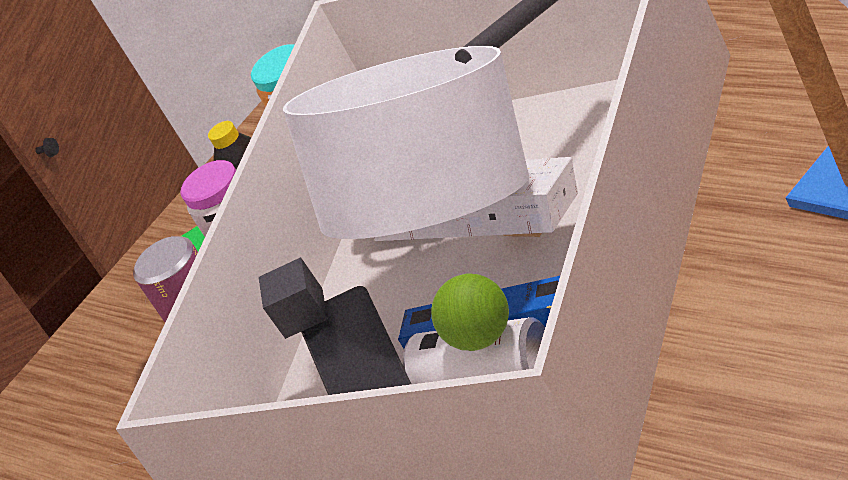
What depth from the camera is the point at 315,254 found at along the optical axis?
2116 millimetres

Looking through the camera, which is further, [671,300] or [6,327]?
[6,327]

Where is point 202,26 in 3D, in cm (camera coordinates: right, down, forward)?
(-42.4, -40.8, 404.3)

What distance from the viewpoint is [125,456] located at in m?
2.054

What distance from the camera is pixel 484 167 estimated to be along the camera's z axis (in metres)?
1.818

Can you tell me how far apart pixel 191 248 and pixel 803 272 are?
597 millimetres

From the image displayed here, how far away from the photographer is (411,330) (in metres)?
1.924

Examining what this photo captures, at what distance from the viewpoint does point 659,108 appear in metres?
1.920

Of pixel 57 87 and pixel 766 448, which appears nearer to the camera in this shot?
pixel 766 448

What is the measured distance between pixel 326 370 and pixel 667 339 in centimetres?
30.4

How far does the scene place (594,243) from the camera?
5.711 ft

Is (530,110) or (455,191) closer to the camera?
(455,191)

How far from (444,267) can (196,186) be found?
25.8cm

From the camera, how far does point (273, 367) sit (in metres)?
2.015

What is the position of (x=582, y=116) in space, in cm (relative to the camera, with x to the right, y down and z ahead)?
(16.1, -12.5, 214.5)

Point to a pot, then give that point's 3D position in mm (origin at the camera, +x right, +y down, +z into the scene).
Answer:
[413,137], at (-9, -87, 1788)

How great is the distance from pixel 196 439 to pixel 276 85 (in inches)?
18.37

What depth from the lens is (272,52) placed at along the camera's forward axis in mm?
2208

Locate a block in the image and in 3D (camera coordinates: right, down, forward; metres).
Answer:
(292, 298), at (-0.118, 0.053, 1.898)
